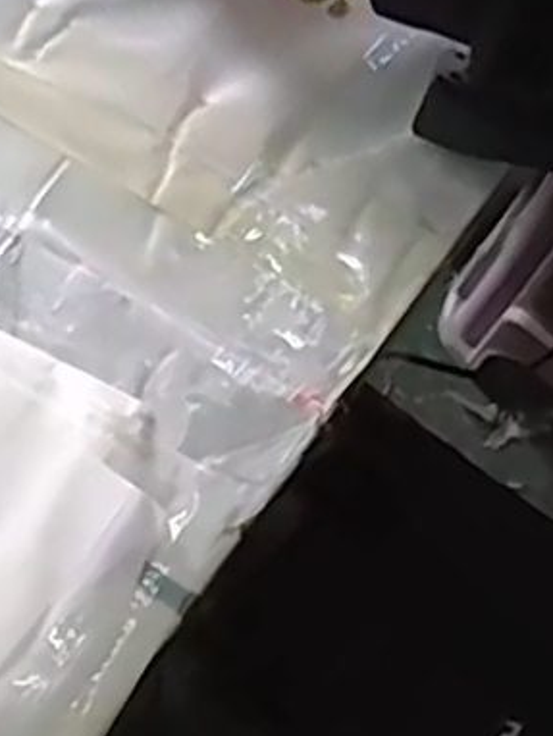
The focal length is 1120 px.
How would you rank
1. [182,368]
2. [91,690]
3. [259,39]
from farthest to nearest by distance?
[259,39] > [182,368] > [91,690]

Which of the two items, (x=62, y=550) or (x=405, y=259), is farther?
(x=405, y=259)

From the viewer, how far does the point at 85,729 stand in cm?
34.3

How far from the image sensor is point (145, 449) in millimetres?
375

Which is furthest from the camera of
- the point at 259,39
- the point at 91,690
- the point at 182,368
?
the point at 259,39

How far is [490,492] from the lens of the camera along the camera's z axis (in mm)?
598

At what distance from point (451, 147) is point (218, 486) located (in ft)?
0.495

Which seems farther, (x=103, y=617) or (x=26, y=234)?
(x=26, y=234)

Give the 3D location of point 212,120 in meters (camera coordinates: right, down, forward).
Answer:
(-0.025, -0.094, 0.430)

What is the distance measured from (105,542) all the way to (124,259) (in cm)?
10.7

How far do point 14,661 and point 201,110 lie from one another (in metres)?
0.216

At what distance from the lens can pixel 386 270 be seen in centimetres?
41.5

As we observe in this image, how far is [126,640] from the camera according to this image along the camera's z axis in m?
0.354

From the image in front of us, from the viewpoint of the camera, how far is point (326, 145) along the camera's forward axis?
0.431m

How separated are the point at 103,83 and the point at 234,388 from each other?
13.7 cm

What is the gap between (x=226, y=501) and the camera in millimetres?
373

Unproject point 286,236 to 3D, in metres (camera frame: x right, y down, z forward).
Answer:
(0.003, -0.048, 0.418)

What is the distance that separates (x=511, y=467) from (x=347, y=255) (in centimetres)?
79.2

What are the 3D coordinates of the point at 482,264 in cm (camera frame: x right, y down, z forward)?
(20.3, -10.2, 114.8)

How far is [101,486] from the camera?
36.4cm

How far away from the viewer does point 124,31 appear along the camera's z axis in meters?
0.446

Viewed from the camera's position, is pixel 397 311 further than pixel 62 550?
Yes
